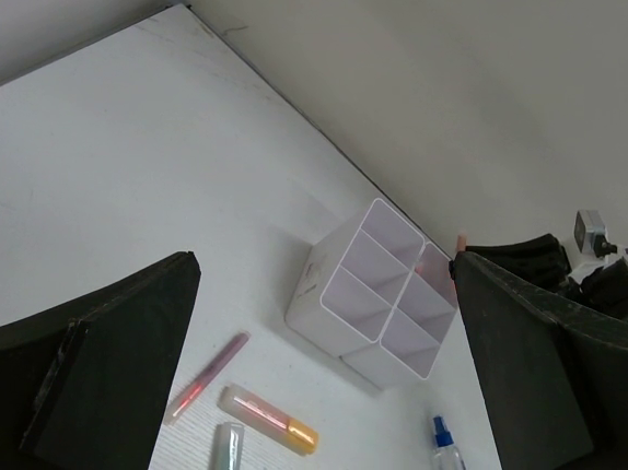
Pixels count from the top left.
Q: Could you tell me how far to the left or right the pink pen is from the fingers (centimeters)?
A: Left by 14.5 centimetres
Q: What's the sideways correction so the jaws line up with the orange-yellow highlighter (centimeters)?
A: Left by 9.5 centimetres
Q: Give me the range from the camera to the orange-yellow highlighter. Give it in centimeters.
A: 42.6 centimetres
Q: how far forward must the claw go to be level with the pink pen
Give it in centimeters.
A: 2.6 centimetres
